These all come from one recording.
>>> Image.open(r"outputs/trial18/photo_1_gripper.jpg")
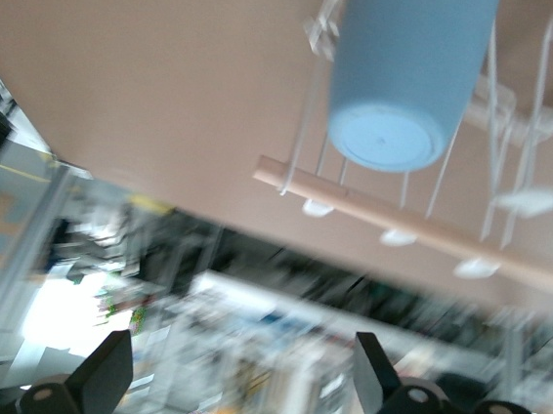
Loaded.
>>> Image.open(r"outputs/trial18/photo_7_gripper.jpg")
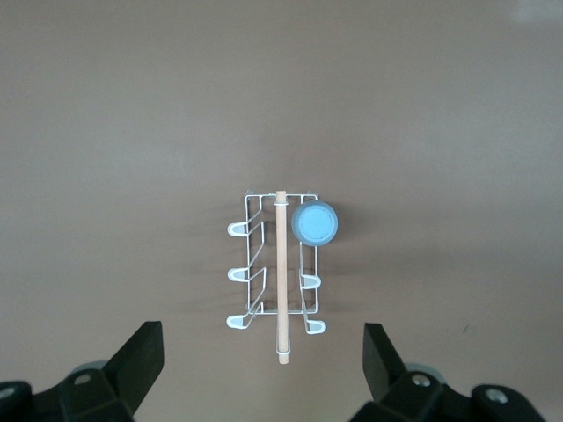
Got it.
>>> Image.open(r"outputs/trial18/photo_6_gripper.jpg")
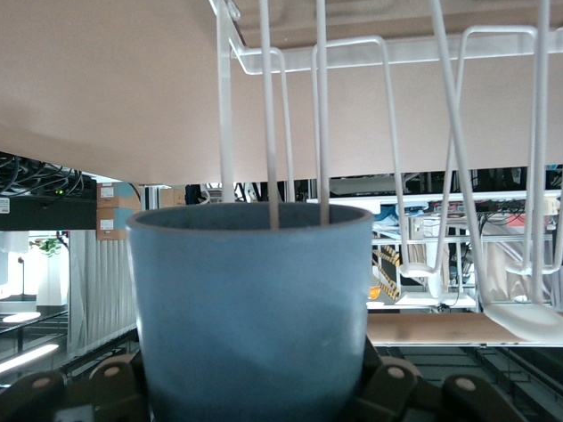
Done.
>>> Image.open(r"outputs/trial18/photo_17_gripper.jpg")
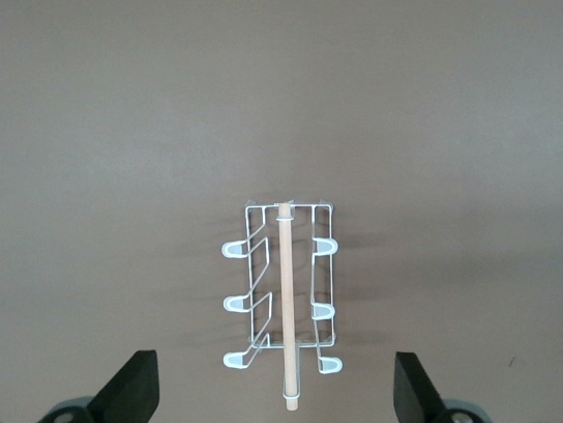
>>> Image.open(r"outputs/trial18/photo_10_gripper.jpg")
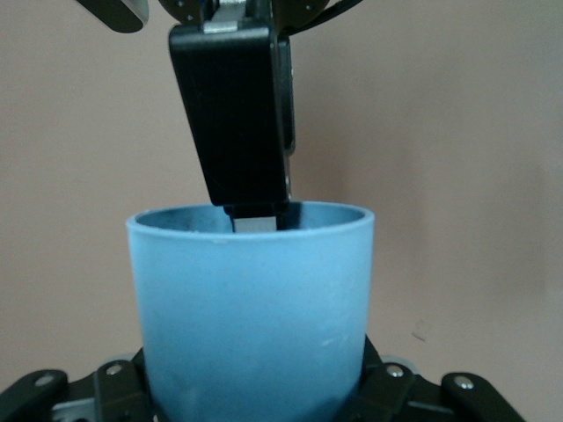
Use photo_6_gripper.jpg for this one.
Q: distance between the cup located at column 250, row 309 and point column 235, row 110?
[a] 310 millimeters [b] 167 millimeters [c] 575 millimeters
[a] 310 millimeters

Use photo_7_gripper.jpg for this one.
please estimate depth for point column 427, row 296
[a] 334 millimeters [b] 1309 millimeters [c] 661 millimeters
[c] 661 millimeters

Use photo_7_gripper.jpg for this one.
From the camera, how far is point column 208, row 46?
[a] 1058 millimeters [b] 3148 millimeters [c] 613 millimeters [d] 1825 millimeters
[c] 613 millimeters

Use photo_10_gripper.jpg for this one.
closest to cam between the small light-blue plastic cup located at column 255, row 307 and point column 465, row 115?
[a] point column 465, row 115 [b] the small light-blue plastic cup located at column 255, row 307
[b] the small light-blue plastic cup located at column 255, row 307

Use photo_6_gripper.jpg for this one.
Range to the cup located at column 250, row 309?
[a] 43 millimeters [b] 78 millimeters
[b] 78 millimeters

